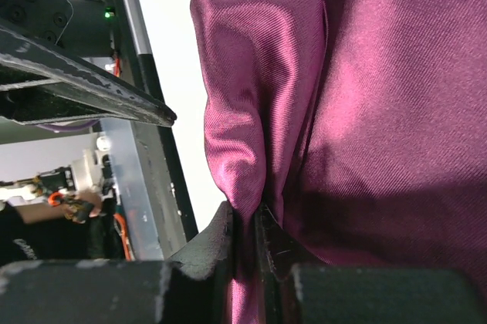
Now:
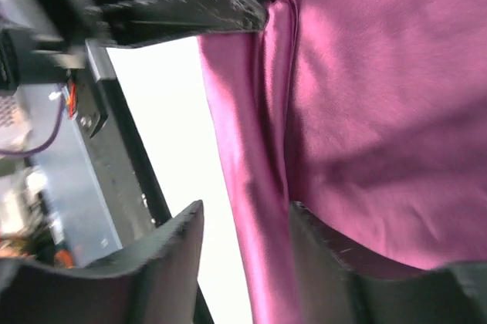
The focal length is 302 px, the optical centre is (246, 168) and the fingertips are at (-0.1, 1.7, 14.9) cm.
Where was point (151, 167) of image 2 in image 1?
[179, 156]
